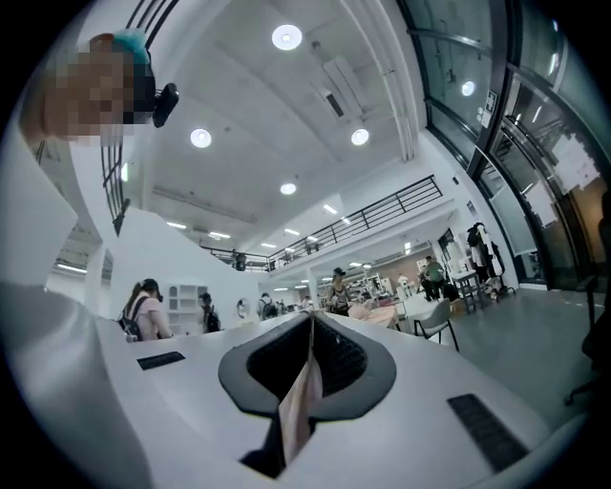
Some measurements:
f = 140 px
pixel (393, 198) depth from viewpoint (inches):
167.4
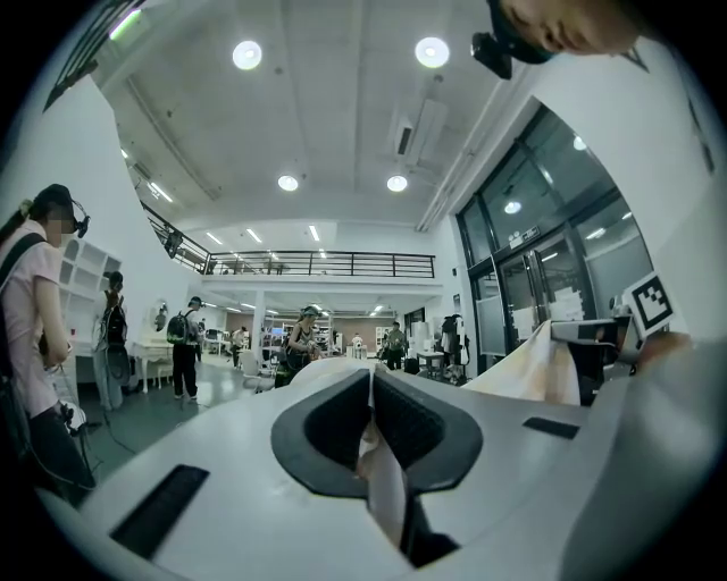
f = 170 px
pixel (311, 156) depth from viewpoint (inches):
159.9
